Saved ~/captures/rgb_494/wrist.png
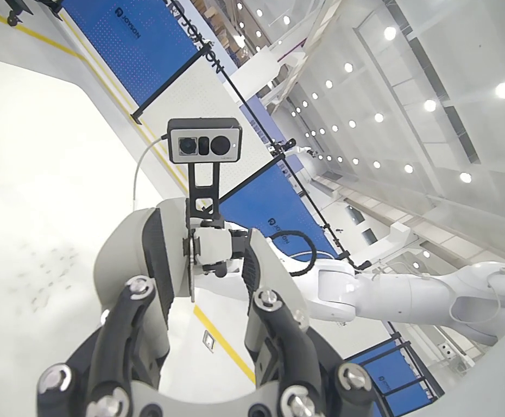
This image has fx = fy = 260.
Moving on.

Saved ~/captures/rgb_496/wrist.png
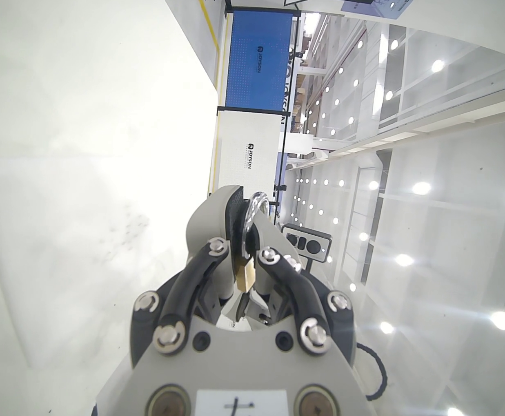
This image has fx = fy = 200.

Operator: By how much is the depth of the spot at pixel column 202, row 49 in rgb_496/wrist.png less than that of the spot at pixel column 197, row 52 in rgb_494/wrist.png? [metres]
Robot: 0.81
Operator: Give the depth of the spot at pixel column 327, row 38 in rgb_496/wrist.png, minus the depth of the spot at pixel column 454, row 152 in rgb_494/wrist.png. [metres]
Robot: 1.84
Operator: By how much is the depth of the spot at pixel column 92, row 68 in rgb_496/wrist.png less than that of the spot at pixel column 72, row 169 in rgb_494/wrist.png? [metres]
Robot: 0.24
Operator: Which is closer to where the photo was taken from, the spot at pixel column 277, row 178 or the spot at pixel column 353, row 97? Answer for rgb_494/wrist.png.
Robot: spot at pixel column 277, row 178
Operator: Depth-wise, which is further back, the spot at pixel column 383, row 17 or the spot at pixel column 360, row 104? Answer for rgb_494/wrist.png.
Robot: spot at pixel column 360, row 104
